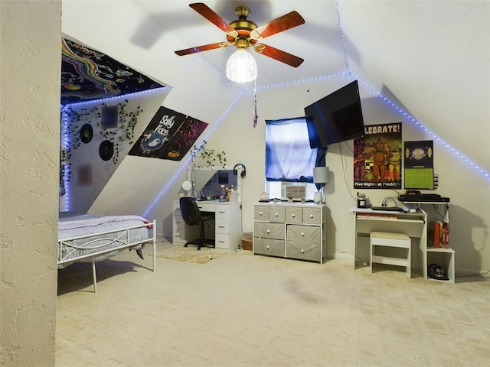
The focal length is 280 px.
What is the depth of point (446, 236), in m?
3.307
